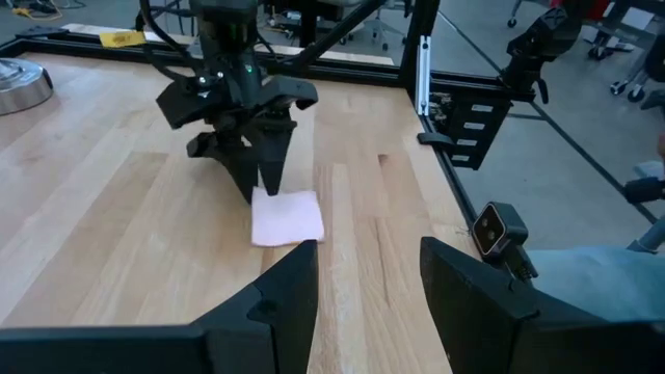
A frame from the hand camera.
estimated width of the thin pale-pink square - 7.5 cm
